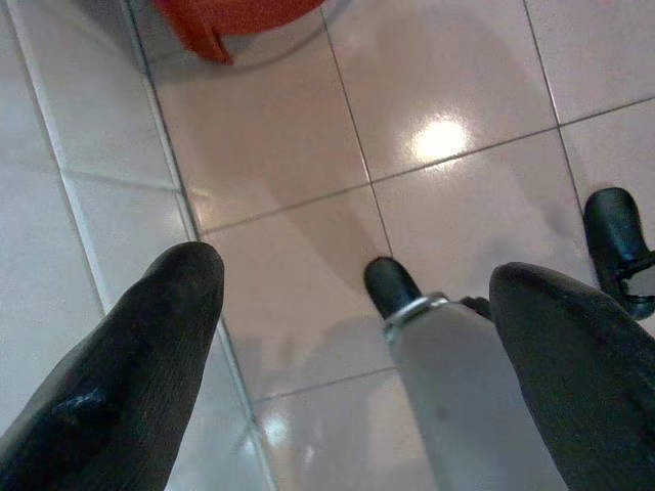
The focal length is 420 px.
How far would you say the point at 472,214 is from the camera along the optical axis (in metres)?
0.621

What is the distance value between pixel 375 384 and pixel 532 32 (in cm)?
56.7

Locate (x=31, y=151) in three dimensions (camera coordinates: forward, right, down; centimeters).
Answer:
(35.7, -25.8, -8.0)

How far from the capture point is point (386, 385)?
648mm

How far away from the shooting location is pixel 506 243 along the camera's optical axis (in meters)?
0.617

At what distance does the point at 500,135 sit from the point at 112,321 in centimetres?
63.1

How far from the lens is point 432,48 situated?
607mm

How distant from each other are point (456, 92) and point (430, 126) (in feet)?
0.200

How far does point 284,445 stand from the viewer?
0.666 m

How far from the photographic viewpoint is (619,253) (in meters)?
0.606

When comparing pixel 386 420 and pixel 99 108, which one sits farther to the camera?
pixel 386 420

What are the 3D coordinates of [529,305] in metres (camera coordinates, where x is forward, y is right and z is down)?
(0.085, 0.040, 0.012)

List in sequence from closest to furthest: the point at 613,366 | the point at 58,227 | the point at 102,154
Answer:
1. the point at 613,366
2. the point at 58,227
3. the point at 102,154

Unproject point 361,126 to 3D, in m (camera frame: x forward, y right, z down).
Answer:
(0.619, 0.045, -0.175)

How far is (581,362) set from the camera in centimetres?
7.0

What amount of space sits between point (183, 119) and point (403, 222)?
37.2 cm

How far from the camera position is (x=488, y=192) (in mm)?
618

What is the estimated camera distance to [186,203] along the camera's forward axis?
2.113 feet

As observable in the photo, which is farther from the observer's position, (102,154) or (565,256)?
(565,256)

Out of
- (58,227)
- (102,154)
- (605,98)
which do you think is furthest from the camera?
(605,98)

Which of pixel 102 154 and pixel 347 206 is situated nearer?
pixel 102 154

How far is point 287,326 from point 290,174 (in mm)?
236
